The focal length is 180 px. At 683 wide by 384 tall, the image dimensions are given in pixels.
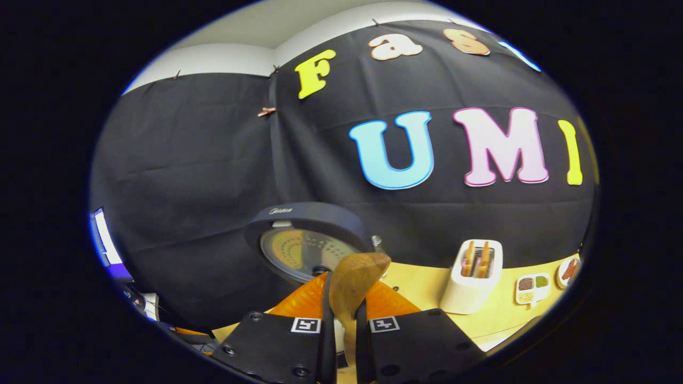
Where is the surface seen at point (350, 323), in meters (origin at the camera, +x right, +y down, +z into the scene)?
(0.005, 0.087, 0.076)

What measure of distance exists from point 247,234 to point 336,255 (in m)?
0.157

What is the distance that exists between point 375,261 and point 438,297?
1.611 ft

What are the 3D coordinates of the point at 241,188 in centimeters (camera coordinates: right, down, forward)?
(-57.5, -5.0, 85.6)

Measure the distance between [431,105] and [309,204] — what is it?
56.0 centimetres

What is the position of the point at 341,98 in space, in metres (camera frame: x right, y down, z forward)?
(-0.007, -0.486, 0.645)

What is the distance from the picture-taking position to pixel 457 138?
44.7 centimetres

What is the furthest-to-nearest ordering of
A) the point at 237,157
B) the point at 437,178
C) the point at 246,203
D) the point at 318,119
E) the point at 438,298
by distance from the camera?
the point at 246,203 → the point at 237,157 → the point at 318,119 → the point at 437,178 → the point at 438,298

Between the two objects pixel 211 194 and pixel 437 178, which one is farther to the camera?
pixel 211 194

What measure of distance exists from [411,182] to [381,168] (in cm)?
12.8

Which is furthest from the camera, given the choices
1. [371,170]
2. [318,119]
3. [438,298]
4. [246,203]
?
[246,203]

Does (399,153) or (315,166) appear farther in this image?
(315,166)

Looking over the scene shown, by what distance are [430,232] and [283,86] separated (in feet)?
3.807

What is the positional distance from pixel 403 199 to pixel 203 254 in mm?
1070

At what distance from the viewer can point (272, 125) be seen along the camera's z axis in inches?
34.03

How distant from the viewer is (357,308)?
81mm

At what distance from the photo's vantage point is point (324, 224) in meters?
0.207

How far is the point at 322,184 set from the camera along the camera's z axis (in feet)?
2.529

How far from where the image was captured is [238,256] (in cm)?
85.4

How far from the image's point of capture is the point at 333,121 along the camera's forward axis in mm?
697

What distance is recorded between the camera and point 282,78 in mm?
779

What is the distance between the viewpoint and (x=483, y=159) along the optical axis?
0.411 meters

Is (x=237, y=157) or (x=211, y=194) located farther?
(x=237, y=157)
